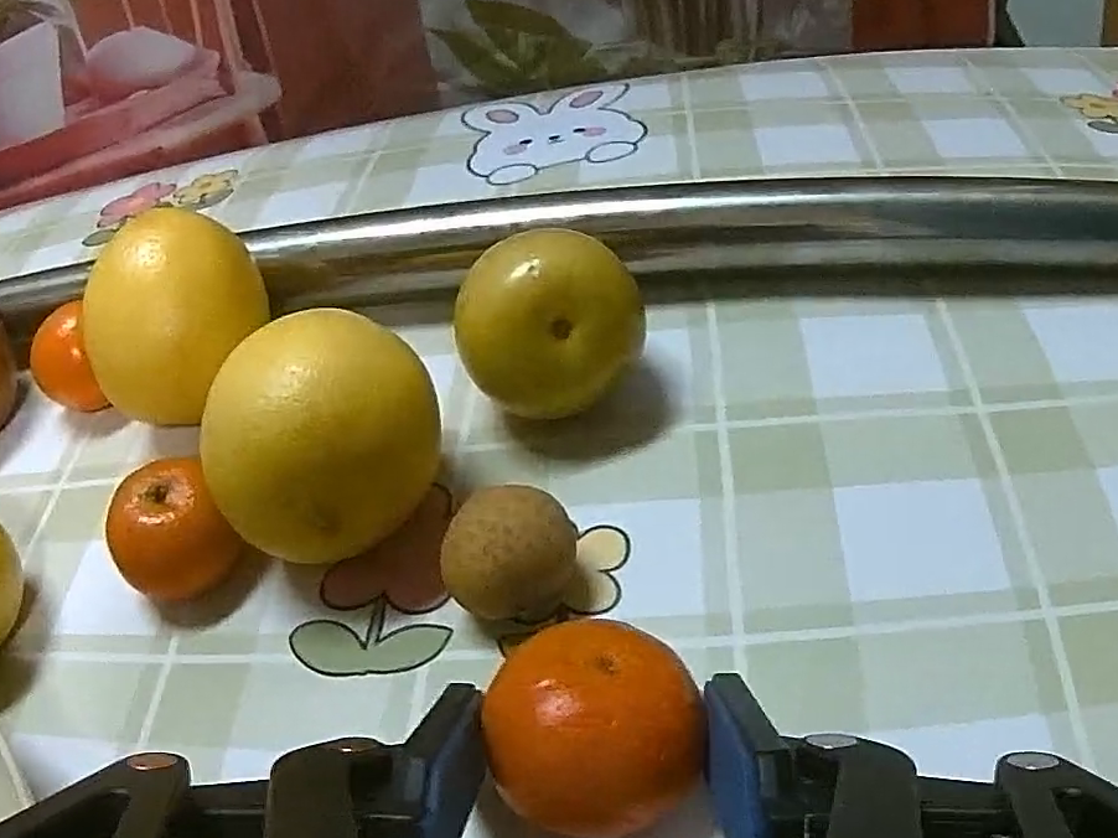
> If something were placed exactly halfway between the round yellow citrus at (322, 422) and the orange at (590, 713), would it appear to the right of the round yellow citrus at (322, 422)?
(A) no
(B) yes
B
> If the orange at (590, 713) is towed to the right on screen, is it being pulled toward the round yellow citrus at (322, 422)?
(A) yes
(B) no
B
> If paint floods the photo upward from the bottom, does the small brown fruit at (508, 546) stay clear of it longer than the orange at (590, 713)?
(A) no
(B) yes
B
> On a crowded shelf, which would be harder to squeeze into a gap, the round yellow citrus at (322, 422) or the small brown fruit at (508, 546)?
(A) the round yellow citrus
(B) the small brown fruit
A
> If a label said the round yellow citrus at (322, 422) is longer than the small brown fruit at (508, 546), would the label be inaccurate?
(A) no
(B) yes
A
